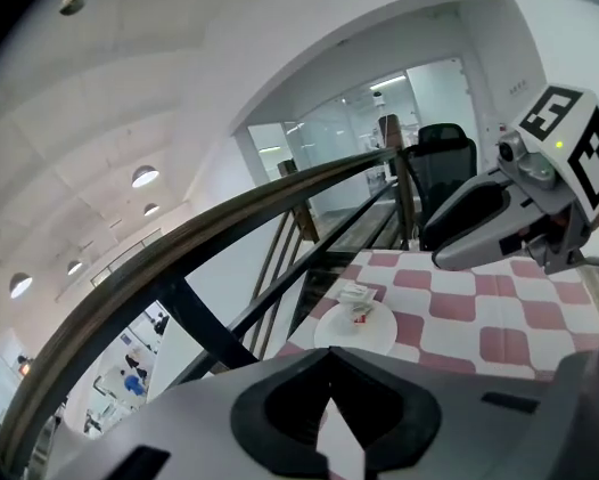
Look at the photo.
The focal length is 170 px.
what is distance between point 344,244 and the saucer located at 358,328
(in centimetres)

Estimated: 208.2cm.

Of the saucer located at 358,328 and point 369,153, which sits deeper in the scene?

Point 369,153 is farther.

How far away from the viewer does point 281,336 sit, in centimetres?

Estimated at 199.5cm.

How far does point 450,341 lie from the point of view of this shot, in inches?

Maybe 6.8in.

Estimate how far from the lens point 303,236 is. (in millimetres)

The depth is 2471mm.

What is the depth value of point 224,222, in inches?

It's 12.5in away.

